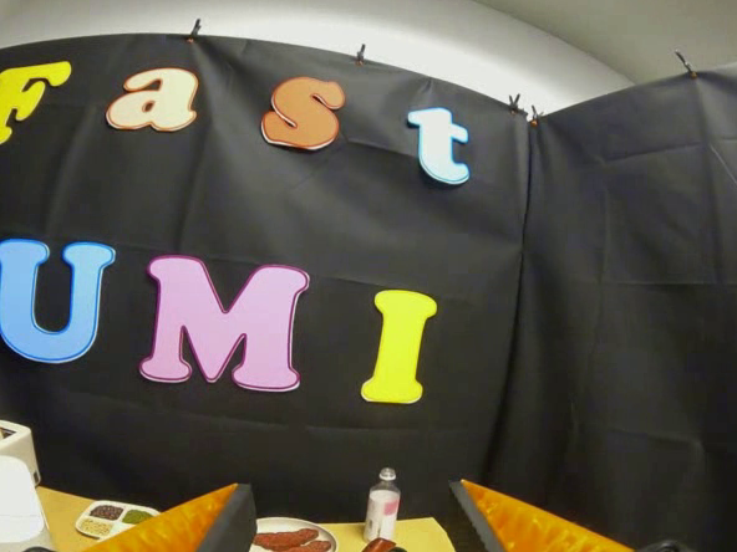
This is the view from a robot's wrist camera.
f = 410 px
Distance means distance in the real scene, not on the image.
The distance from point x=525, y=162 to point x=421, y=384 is 90.8 cm.
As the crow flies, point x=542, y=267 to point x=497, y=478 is 68.7 cm.
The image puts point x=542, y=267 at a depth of 108.6 cm.
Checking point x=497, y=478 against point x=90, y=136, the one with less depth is point x=90, y=136.
